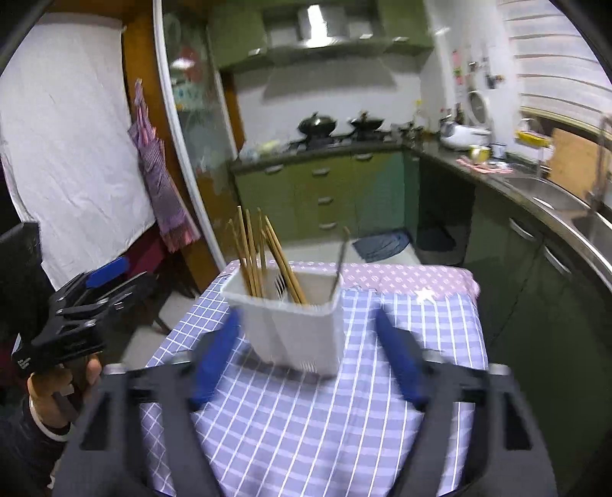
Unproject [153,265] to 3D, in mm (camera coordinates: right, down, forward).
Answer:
(-969, 84, 1294)

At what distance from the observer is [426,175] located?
1220mm

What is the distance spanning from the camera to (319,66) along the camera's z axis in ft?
5.248

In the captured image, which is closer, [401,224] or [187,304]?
[187,304]

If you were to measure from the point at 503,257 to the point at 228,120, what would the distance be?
2006mm

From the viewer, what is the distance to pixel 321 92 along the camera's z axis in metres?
1.737

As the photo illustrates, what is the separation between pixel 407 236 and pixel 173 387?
6.514 feet

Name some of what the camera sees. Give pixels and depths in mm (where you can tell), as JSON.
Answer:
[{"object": "chopsticks", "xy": [256, 260], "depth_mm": 307}, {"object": "small table", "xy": [432, 330], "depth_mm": 340}, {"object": "holder", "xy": [294, 328], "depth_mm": 255}, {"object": "thin metal utensil", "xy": [340, 263]}]

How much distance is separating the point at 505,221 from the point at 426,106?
1.682 metres

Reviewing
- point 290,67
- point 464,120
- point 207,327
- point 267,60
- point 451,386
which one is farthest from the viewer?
point 290,67

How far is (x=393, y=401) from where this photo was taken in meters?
0.257

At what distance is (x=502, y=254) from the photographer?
0.631m

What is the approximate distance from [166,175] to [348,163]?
3.935ft

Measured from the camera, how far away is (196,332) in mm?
432

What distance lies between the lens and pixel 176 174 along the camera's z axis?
44.31 inches

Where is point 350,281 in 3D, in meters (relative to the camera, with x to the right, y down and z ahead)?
(0.099, 0.062, 0.488)

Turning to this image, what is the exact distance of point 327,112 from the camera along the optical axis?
183.7 cm

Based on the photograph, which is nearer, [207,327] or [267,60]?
[207,327]
